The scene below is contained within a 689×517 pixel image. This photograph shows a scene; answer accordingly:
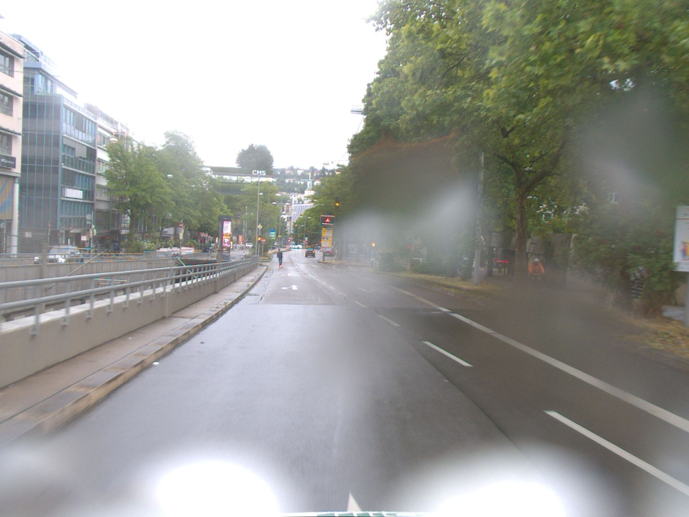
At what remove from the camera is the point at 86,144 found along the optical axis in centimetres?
7904

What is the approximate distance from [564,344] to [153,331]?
760 centimetres

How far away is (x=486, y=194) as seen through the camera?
36286 mm

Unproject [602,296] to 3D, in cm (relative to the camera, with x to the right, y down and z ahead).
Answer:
(689, 95, 1865)

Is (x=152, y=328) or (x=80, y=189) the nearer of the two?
(x=152, y=328)

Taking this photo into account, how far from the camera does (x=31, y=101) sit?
69.7 m

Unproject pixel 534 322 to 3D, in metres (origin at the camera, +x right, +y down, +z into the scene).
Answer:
(4.76, 1.53, 17.51)

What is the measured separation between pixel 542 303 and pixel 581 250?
7.27ft

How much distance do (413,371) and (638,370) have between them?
3418mm

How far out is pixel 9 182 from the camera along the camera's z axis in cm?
5686

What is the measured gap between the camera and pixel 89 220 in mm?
69732

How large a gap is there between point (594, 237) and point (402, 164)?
636 inches

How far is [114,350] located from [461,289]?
2477 centimetres

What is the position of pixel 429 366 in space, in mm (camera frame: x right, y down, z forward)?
(1224, 1497, 10107)

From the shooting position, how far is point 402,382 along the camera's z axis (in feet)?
28.2

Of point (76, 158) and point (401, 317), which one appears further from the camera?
point (76, 158)

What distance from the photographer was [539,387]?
8556 mm

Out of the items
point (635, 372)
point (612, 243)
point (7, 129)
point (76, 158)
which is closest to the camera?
point (635, 372)

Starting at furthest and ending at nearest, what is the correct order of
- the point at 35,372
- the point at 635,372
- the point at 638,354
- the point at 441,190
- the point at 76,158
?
the point at 76,158
the point at 441,190
the point at 638,354
the point at 635,372
the point at 35,372

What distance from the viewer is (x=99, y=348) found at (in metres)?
9.98

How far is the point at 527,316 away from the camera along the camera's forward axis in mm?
19247

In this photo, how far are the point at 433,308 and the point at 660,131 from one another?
7.97 meters

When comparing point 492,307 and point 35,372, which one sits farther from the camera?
point 492,307
